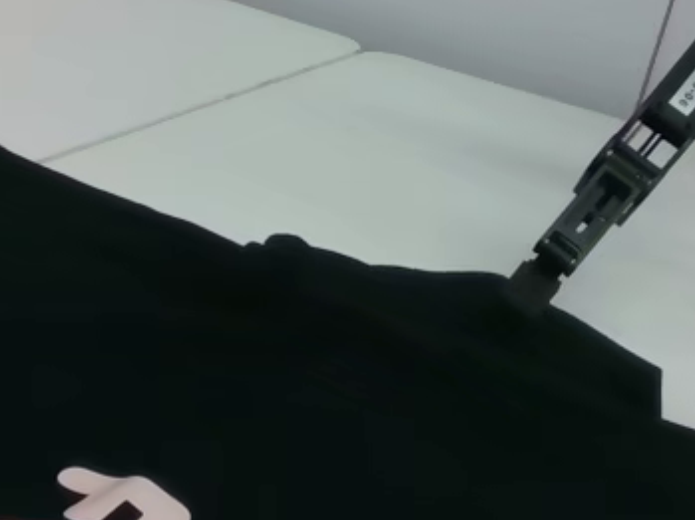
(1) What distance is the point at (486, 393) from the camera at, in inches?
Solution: 17.7
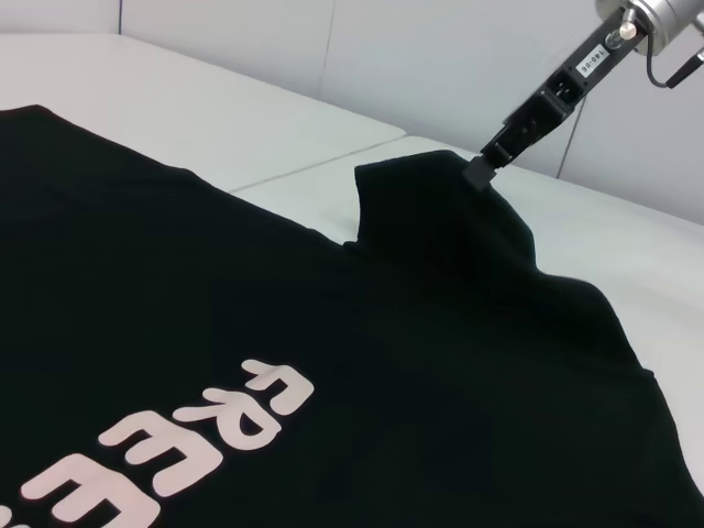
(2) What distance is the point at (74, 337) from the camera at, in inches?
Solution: 14.5
